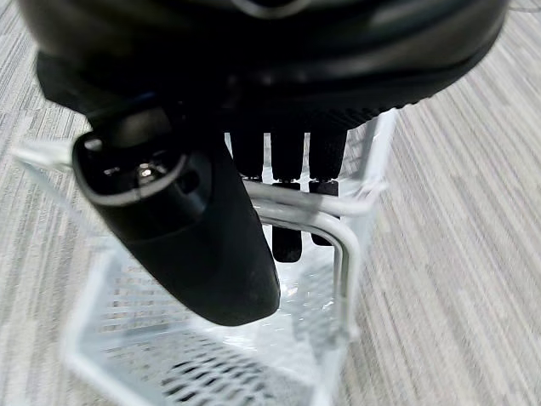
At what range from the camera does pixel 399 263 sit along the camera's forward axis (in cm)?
66.8

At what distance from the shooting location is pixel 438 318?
60.4cm

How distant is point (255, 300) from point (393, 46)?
7.4 cm

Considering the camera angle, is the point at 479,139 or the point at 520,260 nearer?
the point at 520,260

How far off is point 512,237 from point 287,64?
953mm

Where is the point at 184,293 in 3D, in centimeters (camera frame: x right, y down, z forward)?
(-2.4, 2.6, 7.1)

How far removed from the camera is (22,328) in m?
0.582

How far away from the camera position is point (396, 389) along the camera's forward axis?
0.532m

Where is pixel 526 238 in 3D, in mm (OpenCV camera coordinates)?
(721, 101, 707)

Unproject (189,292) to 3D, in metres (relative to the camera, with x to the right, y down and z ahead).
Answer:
(-0.023, 0.025, 0.071)

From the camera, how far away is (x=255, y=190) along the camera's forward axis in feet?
0.346

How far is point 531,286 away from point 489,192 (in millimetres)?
285

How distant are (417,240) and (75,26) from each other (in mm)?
799

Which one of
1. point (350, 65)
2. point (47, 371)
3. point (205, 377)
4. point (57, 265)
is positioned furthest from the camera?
point (57, 265)

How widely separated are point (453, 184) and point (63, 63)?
3.175 feet

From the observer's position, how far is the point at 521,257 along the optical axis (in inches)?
26.71

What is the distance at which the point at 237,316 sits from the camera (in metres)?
0.081

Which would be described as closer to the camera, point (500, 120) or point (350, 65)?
point (350, 65)

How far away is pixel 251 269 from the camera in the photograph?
73 mm

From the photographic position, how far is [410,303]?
621 millimetres

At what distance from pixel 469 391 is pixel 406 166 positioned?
0.605 meters

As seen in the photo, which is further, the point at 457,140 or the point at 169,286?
the point at 457,140

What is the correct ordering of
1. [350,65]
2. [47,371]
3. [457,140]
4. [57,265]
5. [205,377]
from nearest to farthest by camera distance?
[350,65]
[205,377]
[47,371]
[57,265]
[457,140]
